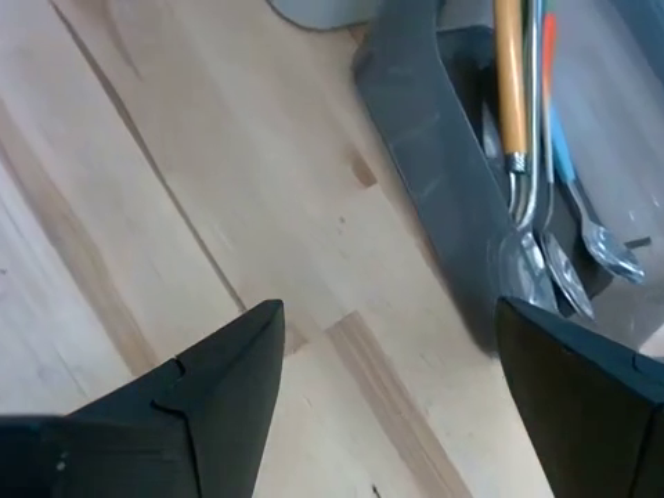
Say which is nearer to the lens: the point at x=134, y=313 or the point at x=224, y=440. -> the point at x=224, y=440
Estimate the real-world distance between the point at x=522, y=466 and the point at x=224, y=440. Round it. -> 19 cm
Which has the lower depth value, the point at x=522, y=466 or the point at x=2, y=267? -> the point at x=2, y=267
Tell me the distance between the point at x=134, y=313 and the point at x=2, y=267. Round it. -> 4 cm
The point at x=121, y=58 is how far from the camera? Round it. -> 19 cm
